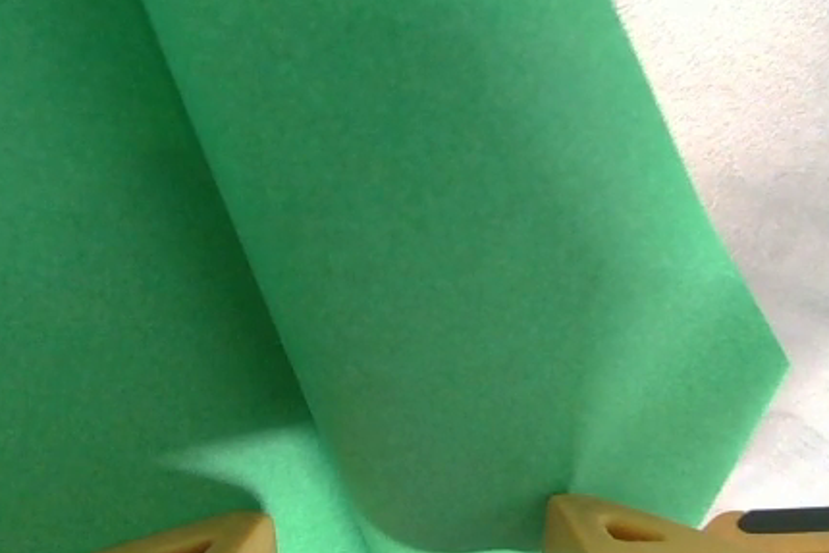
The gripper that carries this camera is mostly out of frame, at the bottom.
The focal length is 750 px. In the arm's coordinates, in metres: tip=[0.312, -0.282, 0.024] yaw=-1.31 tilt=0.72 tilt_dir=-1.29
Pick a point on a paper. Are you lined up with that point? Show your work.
Paper: pixel (419, 187)
Where the gripper would land if it went straight down: (397, 531)
Gap right in the image ≈ 0.001 m
Gap up in the image ≈ 0.045 m
Image right, in the arm's axes = (cos(yaw), sin(yaw)) = (cos(-1.31), sin(-1.31)) = (0.258, -0.966)
Image up, in the arm's axes = (-sin(yaw), cos(yaw)) = (0.966, 0.258)
Move = gap right × image right + gap up × image up = 0.001 × (0.258, -0.966) + 0.045 × (0.966, 0.258) = (0.044, 0.011) m
Target = tip + move = (0.312, -0.282) + (0.044, 0.011) = (0.356, -0.271) m
Length of the move = √(0.044² + 0.011²) = 0.045 m
Lined up (within 0.02 m)? 0.045 ≥ 0.02, so no
